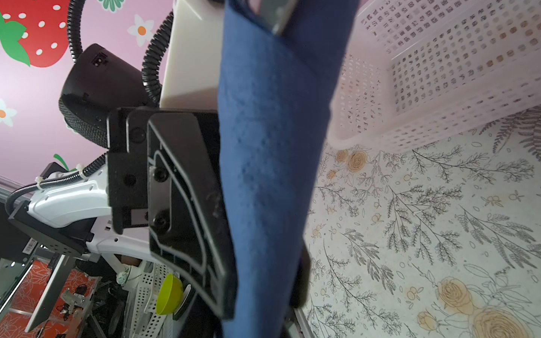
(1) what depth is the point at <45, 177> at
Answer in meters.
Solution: roughly 0.318m
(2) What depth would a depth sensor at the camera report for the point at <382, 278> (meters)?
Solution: roughly 0.359m
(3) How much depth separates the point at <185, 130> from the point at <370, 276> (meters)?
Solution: roughly 0.273m
